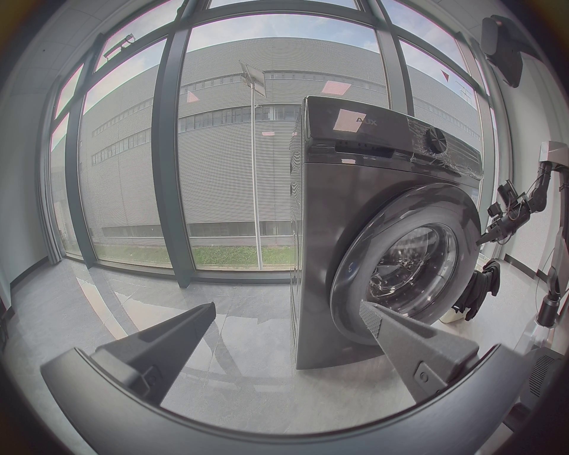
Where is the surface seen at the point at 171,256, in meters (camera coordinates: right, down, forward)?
(-0.730, 0.190, 0.848)

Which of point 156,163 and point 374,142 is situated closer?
point 374,142

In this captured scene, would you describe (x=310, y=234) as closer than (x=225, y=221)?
Yes

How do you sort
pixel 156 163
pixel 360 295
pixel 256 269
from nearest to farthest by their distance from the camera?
pixel 360 295, pixel 156 163, pixel 256 269

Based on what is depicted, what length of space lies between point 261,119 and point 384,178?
0.805 metres

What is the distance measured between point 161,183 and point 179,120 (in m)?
0.435

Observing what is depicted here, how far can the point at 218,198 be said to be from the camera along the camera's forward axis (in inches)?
35.70

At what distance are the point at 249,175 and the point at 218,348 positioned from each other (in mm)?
913

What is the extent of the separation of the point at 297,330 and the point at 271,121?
0.984 meters

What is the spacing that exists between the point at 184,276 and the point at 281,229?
29.47 inches

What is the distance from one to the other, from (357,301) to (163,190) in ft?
3.385

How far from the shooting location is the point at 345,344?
0.404 m

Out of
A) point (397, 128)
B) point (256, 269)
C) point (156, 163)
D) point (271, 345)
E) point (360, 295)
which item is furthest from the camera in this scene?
point (256, 269)

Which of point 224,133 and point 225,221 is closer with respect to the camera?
point 224,133

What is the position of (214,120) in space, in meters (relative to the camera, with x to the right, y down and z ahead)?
(-0.415, -0.640, 0.756)

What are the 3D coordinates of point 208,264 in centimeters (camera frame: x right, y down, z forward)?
(-55.9, 27.6, 105.1)

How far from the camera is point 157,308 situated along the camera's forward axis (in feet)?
2.327

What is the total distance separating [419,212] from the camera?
25.3cm

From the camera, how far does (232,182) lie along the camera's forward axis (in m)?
0.878

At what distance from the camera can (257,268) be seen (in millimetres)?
1066

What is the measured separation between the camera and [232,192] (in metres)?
0.897

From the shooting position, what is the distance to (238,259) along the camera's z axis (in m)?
1.041

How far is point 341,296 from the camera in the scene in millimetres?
292
